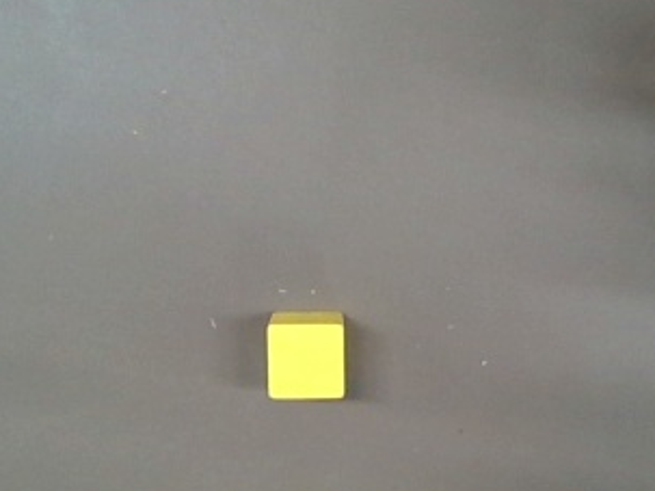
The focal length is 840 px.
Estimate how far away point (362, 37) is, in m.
0.568
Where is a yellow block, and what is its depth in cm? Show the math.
Position in the image: (305, 342)
Edge pixels: (305, 312), (305, 399)
Apparent size = 399 - 312 = 87 px
Physical size ≈ 5.6 cm
Depth = focal length * physical size / apparent size = 840 * 5.6 / 87 = 54.1 cm
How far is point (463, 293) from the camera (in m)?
0.585
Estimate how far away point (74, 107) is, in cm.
57.6
